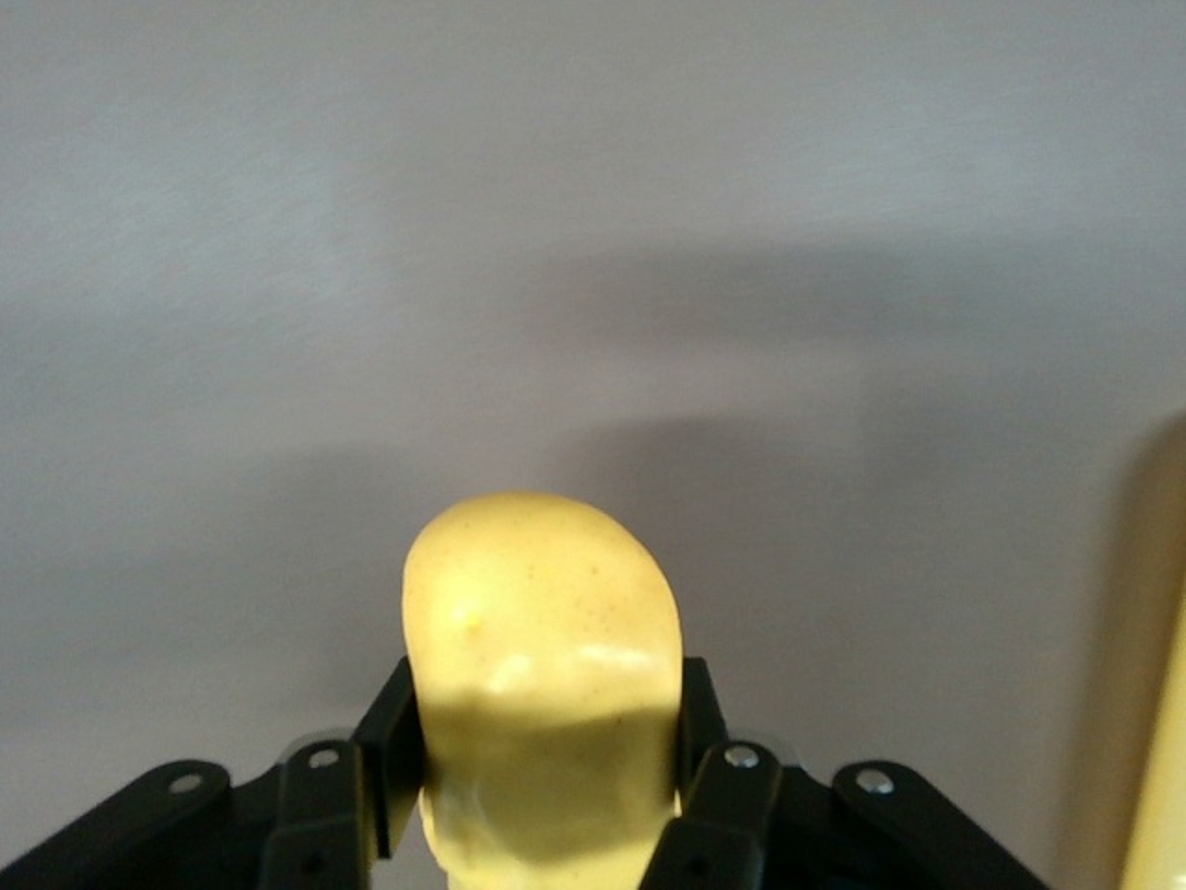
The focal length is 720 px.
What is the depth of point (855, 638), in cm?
26.2
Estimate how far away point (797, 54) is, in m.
0.21
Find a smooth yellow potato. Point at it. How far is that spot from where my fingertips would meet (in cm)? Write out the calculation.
Where the fingertips would meet: pixel (553, 724), depth ≈ 16.4 cm
Smooth yellow potato: pixel (542, 620), depth ≈ 12.5 cm
Forward = object depth - fingertip depth = 12.5 - 16.4 = -3.9 cm
Right of the fingertips ≈ 0.1 cm
Down from the fingertips ≈ -3.3 cm
Distance = sqrt(forward^2 + right^2 + down^2) = sqrt((-3.9)^2 + 0.1^2 + (-3.3)^2) = 5.1 cm
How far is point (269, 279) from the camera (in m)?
0.22
